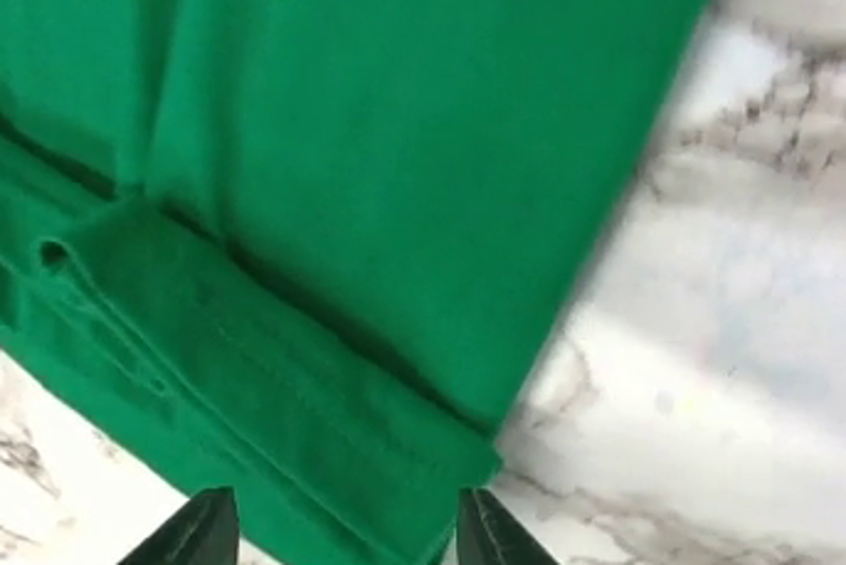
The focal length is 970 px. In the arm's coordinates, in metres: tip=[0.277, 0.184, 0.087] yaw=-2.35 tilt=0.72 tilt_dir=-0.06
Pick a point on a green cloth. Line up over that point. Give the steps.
Green cloth: pixel (260, 109)
Spot straight below the gripper: (516, 379)
Error right in the image: about -0.060 m
Error up in the image: about 0.055 m
Image right, in the arm's axes = (cos(yaw), sin(yaw)) = (cos(-2.35), sin(-2.35)) = (-0.703, -0.711)
Image up, in the arm's axes = (-sin(yaw), cos(yaw)) = (0.711, -0.703)
Move = error right * image right + error up * image up = -0.060 * (-0.703, -0.711) + 0.055 * (0.711, -0.703) = (0.081, 0.004) m
Goal = tip + move = (0.277, 0.184) + (0.081, 0.004) = (0.358, 0.188) m
Distance to move = sqrt(0.081^2 + 0.004^2) = 0.081 m
Lined up before moving (within 0.02 m)? 0.081 >= 0.02, so no
